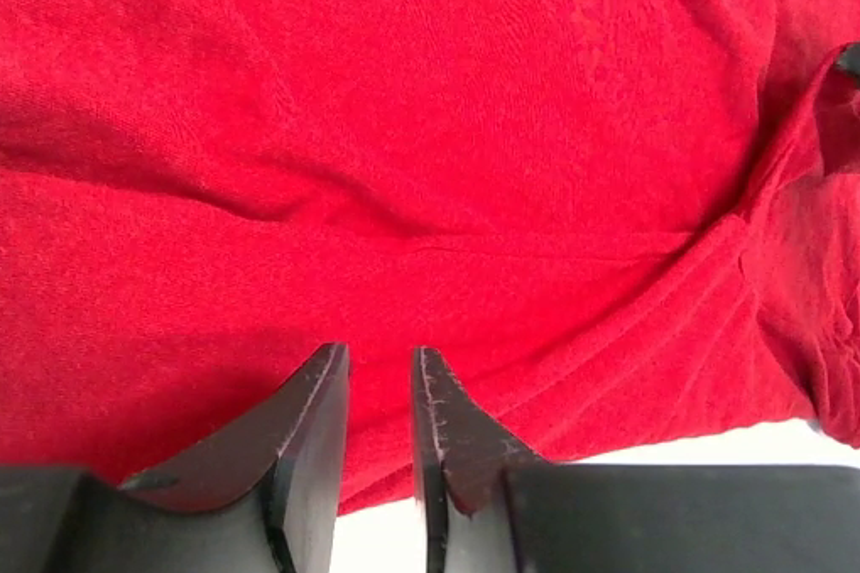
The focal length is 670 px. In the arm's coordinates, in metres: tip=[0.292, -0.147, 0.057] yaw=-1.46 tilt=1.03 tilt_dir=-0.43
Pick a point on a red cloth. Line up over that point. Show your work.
Red cloth: pixel (208, 127)
Going straight down, the gripper lands at: (377, 361)
Offset right in the image ≈ -0.021 m
Offset up in the image ≈ 0.055 m
Image right, in the arm's axes = (cos(yaw), sin(yaw)) = (cos(-1.46), sin(-1.46)) = (0.111, -0.994)
Image up, in the arm's axes = (-sin(yaw), cos(yaw)) = (0.994, 0.111)
Move = offset right × image right + offset up × image up = -0.021 × (0.111, -0.994) + 0.055 × (0.994, 0.111) = (0.052, 0.027) m
Target = tip + move = (0.292, -0.147) + (0.052, 0.027) = (0.344, -0.120) m
Length of the move = √(0.052² + 0.027²) = 0.059 m
Lined up already (within 0.02 m)? 0.059 ≥ 0.02, so no
